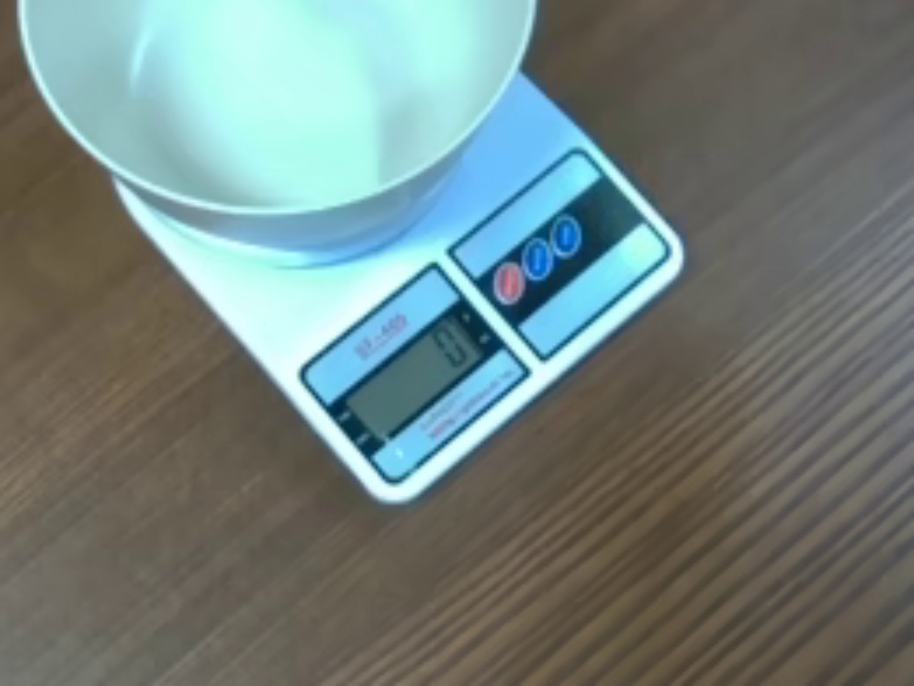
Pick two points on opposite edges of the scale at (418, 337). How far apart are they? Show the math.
Actual span ≈ 15.0 cm
Opposite edges: (256, 357), (552, 105)
Span in the image = √((552 - 256)² + (357 - 105)²) = 389 px
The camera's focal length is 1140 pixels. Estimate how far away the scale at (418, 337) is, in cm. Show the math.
Depth = focal length × actual span / span in the image = 1140 × 15.0 / 389 = 44.0 cm
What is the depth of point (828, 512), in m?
0.418
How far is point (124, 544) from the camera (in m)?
0.427
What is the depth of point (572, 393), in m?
0.433
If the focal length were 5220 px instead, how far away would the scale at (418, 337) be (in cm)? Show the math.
Depth = focal length × actual span / span in the image = 5220 × 15.0 / 389 = 201.3 cm
